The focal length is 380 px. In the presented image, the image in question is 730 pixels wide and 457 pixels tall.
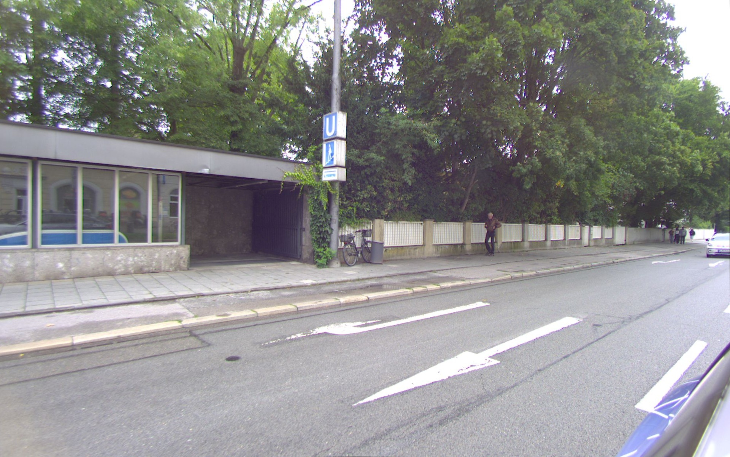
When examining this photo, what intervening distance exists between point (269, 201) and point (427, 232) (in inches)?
247

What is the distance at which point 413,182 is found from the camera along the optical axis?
14.2 meters

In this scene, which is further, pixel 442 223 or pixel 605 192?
pixel 605 192

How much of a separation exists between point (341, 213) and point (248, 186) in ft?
14.5

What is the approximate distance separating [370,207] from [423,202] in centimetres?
281

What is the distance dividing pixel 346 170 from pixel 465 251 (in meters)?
7.47

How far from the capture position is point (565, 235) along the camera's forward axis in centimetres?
2418

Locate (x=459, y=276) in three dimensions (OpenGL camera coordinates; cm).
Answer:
(286, -146, -1091)

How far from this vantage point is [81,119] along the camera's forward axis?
43.0 feet

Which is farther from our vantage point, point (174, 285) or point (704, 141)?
point (704, 141)

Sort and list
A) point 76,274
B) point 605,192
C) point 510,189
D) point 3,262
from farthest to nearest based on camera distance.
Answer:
1. point 605,192
2. point 510,189
3. point 76,274
4. point 3,262

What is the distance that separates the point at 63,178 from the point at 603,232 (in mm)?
32462

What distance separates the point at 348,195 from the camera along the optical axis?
12.7m

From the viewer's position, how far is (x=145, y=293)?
23.2 feet

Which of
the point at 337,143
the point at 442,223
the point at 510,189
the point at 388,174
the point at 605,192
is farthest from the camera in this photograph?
the point at 605,192

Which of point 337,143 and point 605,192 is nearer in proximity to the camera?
point 337,143

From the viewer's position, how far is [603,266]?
50.6 ft

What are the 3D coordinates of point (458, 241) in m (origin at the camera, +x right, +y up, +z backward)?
(4.36, -0.75, -16.77)

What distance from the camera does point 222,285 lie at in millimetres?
8050

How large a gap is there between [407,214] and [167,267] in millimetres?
8500

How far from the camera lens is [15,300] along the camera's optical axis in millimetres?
6228

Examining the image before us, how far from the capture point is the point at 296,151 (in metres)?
12.4

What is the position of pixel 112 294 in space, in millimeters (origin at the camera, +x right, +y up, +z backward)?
(-4492, -1232, -6857)
